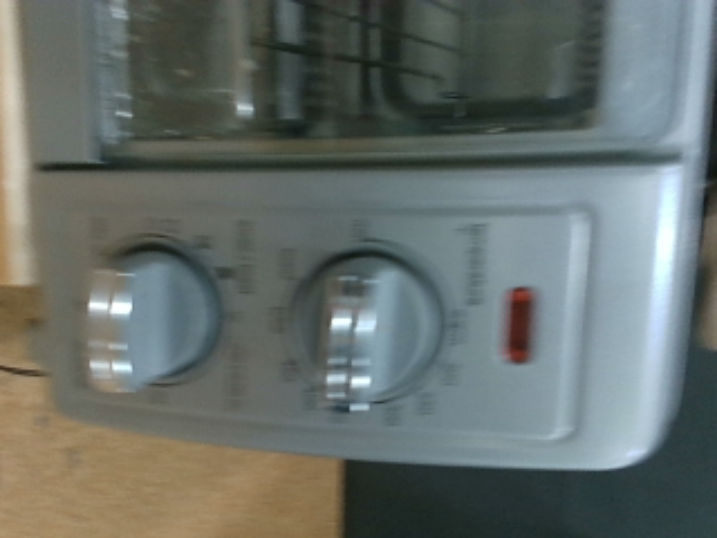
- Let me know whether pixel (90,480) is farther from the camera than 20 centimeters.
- yes
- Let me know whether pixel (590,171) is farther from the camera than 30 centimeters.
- no
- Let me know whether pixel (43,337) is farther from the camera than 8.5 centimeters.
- yes
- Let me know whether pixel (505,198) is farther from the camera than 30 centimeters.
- no
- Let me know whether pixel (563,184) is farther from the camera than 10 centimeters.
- yes
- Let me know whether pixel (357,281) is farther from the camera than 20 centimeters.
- no
